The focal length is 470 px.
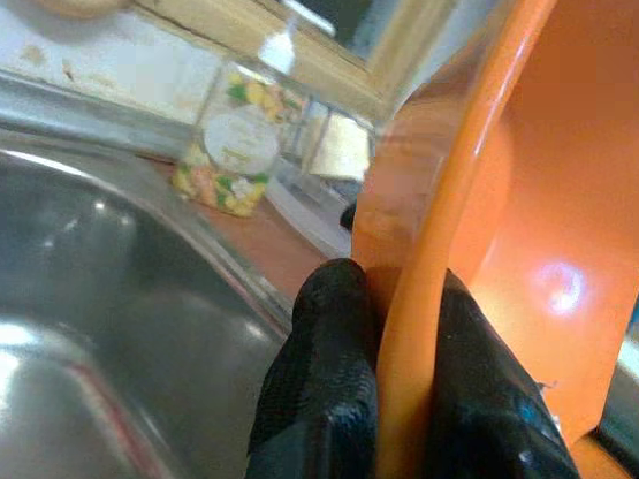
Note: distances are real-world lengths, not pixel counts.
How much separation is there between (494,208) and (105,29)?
36.1 centimetres

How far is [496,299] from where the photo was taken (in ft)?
0.610

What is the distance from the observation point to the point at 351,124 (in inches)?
20.88

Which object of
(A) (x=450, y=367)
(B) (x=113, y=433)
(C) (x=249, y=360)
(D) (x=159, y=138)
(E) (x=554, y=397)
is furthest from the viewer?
(D) (x=159, y=138)

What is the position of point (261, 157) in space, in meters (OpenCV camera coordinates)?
(-0.049, -0.070, 0.403)

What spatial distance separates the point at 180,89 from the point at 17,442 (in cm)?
32.8

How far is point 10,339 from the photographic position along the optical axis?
14.08 inches

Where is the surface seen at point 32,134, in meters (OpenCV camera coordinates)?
(-0.213, -0.078, 0.357)

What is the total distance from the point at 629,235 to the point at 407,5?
62.2 centimetres

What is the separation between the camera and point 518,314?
7.44 inches

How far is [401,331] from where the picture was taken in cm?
6.0

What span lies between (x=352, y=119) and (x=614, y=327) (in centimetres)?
39.5

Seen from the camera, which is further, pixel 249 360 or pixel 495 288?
pixel 249 360

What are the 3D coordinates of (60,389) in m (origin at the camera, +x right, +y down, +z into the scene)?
(-0.195, 0.113, 0.356)

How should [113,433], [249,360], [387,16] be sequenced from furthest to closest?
[387,16], [113,433], [249,360]

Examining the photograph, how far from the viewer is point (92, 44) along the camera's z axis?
15.44 inches

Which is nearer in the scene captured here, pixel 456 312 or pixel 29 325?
pixel 456 312

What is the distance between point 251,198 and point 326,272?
34.4cm

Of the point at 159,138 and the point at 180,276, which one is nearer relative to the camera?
the point at 180,276

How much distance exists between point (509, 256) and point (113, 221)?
27.7 centimetres

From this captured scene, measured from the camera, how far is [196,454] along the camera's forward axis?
0.321m

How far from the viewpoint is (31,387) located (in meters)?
0.348

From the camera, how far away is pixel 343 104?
0.671m
